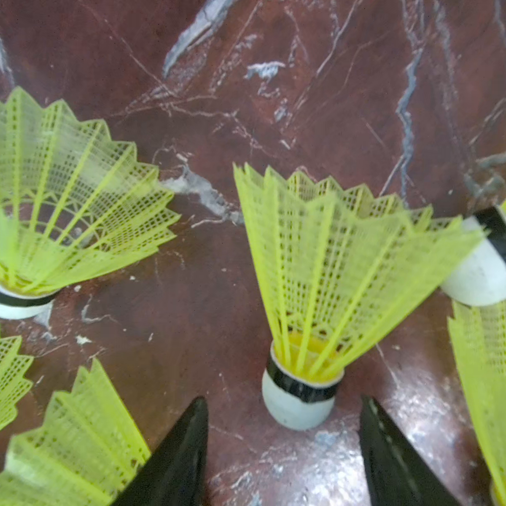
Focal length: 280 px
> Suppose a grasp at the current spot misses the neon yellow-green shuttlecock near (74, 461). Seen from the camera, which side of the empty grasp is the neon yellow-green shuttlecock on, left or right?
left
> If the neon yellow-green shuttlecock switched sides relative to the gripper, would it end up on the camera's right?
yes
